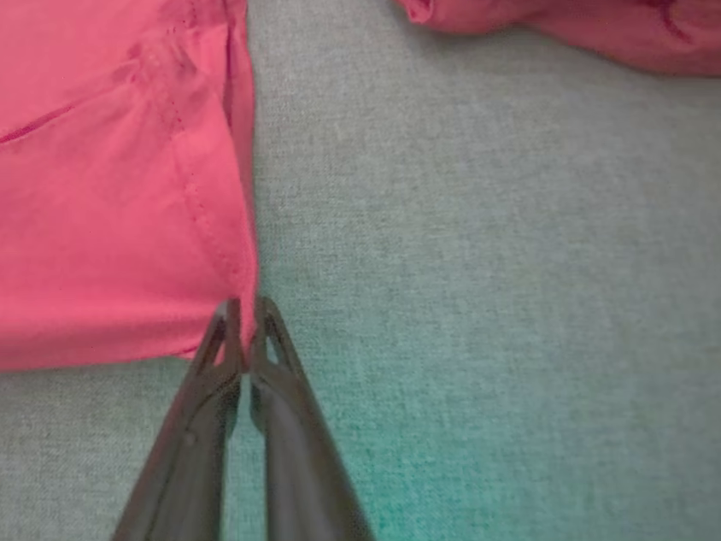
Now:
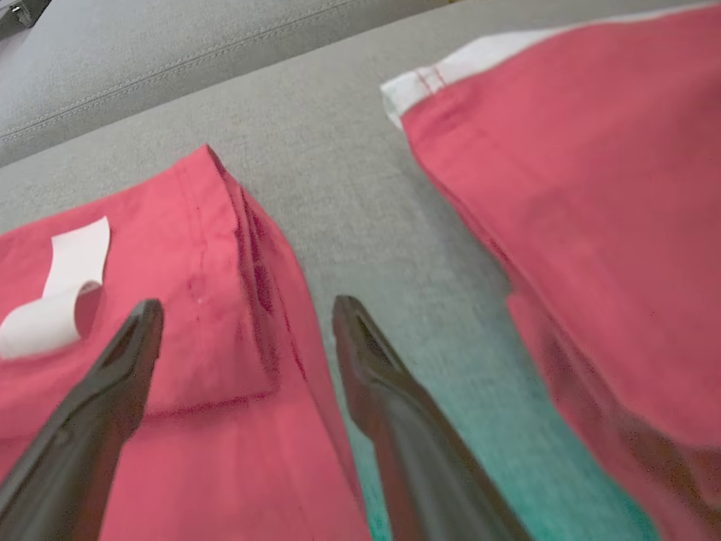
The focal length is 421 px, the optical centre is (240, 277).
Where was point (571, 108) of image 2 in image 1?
out of view
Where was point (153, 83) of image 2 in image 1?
out of view
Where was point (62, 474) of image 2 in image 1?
on the gripper
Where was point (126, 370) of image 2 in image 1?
on the gripper
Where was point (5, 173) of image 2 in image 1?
out of view
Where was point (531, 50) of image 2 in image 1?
out of view
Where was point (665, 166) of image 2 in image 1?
out of view
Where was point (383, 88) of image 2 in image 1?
out of view
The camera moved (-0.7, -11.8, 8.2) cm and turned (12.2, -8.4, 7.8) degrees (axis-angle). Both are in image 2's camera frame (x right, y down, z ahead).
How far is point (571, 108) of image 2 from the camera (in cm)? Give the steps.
Same point in image 1: out of view, so can't triangulate
Depth ≈ 10.3 cm
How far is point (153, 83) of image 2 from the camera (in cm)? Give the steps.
Same point in image 1: out of view, so can't triangulate
Depth ≈ 41.9 cm
